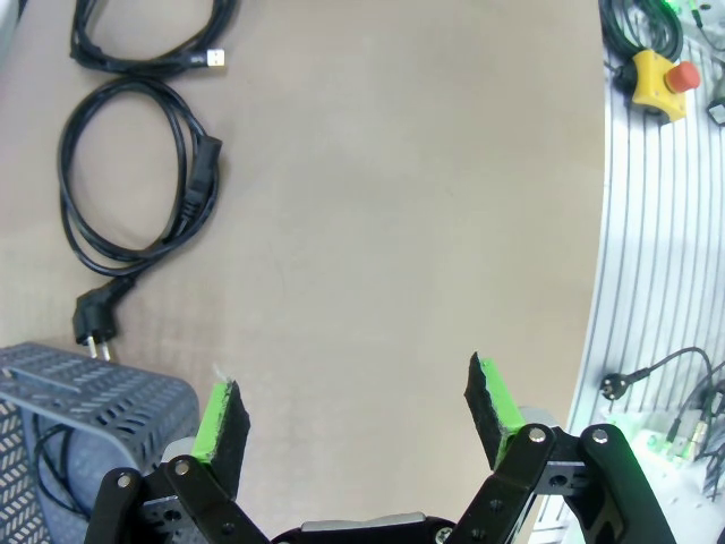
Tell me the distance between the surface at (159, 54) and the matching slate-blue basket seen at (102, 385). Report lengths in cm. Reply in plain English. The vector from the surface at (159, 54) to the matching slate-blue basket seen at (102, 385) has a length of 26.3 cm.
Tell me the distance between the surface at (668, 277) and the surface at (440, 61). Report lengths in cm. Reply in plain English. The vector from the surface at (668, 277) to the surface at (440, 61) has a length of 43.3 cm.
Tell me the distance between the surface at (341, 121) and the surface at (240, 252). Report lengths in cm. Reply in plain English. The vector from the surface at (341, 121) to the surface at (240, 252) has a length of 12.1 cm.
